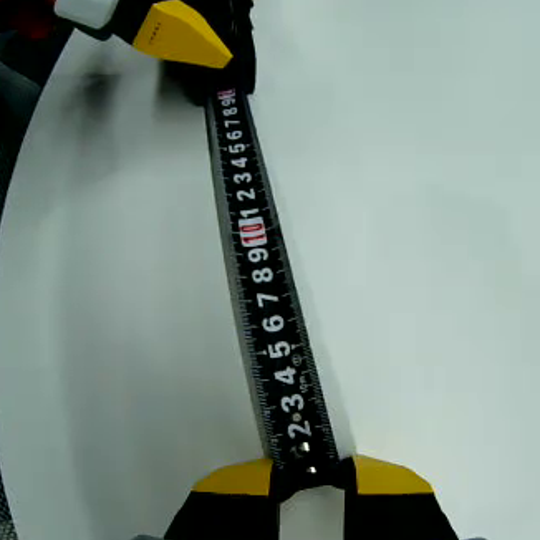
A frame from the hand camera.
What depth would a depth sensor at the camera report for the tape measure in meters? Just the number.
0.119
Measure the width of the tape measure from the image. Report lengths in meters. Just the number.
0.023
